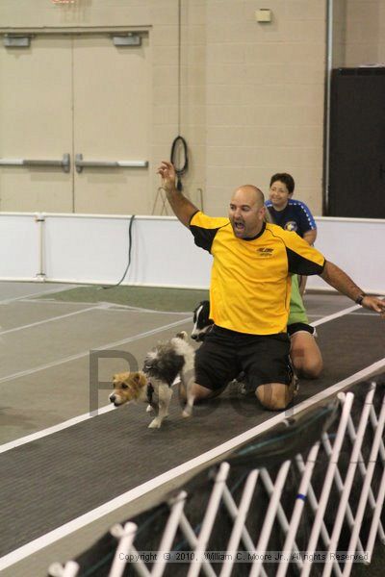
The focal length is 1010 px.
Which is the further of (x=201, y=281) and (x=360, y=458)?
(x=201, y=281)

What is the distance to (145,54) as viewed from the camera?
1405 centimetres

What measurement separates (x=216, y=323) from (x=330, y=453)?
2.95 m

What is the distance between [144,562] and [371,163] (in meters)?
10.3

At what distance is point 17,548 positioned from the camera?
436 cm

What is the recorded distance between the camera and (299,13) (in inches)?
495

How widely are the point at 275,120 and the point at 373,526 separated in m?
9.16

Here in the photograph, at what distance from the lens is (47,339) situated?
8922mm

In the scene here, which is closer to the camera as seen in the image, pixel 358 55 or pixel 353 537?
pixel 353 537

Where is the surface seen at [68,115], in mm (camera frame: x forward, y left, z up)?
(14594, 1779, 2484)

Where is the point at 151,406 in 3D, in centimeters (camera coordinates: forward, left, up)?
(620, 25, -72)

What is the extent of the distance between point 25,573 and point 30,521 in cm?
57

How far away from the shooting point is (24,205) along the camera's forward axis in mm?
14859

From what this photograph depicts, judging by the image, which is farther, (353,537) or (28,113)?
(28,113)

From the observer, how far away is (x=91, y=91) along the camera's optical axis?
14406 mm

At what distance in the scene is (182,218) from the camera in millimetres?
6812

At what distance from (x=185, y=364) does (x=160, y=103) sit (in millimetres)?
8314

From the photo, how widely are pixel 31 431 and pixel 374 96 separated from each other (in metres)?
7.60

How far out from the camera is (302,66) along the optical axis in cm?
1267

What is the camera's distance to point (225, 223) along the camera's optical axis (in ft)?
22.1

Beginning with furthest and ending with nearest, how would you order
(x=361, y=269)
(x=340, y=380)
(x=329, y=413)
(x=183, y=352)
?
(x=361, y=269)
(x=340, y=380)
(x=183, y=352)
(x=329, y=413)

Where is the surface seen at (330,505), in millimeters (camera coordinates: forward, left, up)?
(4078, -555, -872)

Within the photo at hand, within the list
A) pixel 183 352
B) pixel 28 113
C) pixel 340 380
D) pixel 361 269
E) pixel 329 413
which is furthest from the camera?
pixel 28 113
